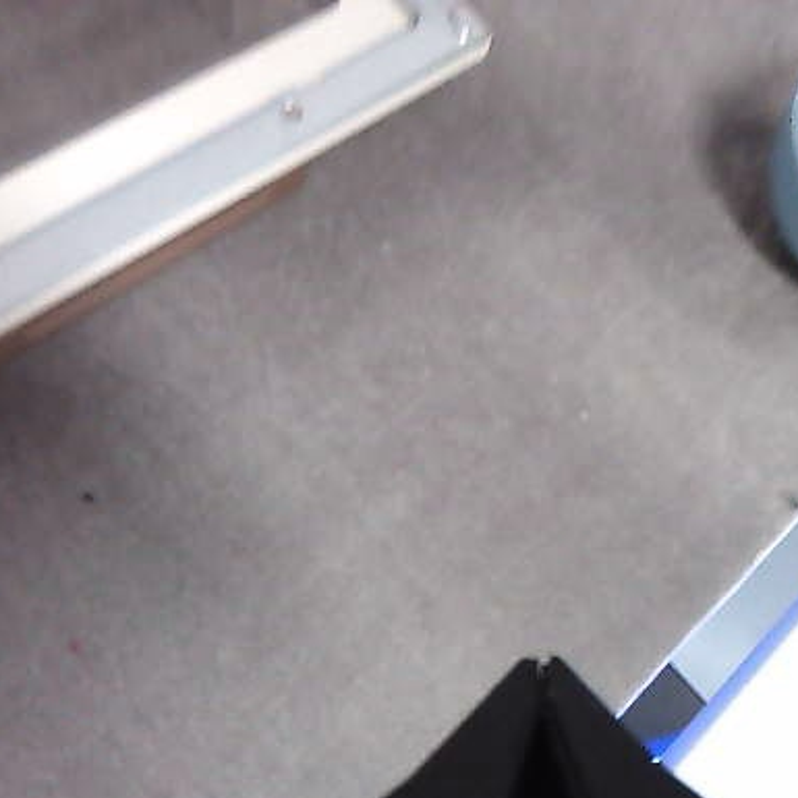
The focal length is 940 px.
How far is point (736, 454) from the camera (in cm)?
39.7
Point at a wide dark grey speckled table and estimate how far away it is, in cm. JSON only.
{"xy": [338, 517], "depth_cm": 33.9}
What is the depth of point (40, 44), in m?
0.35
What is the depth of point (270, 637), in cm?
32.1
